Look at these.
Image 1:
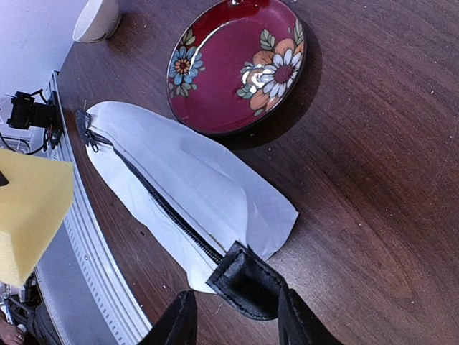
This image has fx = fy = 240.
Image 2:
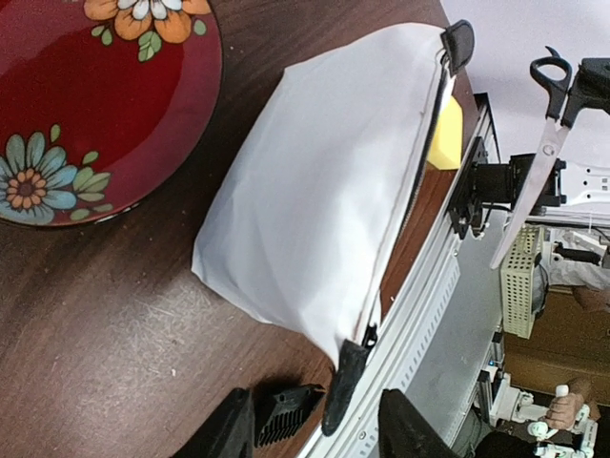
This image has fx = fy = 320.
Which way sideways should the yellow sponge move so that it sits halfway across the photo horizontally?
left
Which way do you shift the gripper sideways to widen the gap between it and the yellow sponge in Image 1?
right
